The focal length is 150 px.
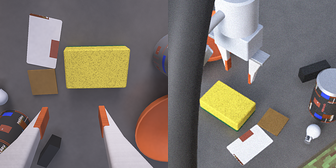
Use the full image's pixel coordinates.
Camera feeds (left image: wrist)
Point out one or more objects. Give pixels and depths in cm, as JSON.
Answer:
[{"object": "sponge", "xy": [96, 66], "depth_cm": 24.7}, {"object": "block", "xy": [49, 151], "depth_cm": 32.9}, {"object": "tile", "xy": [43, 81], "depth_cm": 29.0}, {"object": "card", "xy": [43, 40], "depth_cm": 26.1}, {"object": "can", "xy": [11, 127], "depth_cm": 27.5}]

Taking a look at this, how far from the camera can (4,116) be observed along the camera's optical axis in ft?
0.958

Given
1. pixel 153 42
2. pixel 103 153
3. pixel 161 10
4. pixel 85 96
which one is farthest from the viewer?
pixel 103 153

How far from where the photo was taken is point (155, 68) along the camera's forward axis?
284 mm

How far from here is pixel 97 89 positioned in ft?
0.988

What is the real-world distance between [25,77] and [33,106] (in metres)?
0.066

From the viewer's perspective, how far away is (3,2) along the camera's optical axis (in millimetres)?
238

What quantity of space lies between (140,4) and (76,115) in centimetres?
24.2

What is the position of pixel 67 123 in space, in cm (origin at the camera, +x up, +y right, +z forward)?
(-8.9, -3.7, 33.6)

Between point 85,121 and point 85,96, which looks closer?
point 85,96

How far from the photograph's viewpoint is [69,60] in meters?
0.243

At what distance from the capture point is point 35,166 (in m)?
0.392

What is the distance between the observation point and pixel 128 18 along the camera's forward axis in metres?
0.248

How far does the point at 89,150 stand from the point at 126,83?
206 mm

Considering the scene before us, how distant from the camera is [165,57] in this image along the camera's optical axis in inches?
8.91

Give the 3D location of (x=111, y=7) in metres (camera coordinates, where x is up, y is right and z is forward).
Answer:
(0.124, 0.045, 0.241)

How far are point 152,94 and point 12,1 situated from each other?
305 millimetres

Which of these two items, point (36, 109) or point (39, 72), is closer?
point (39, 72)
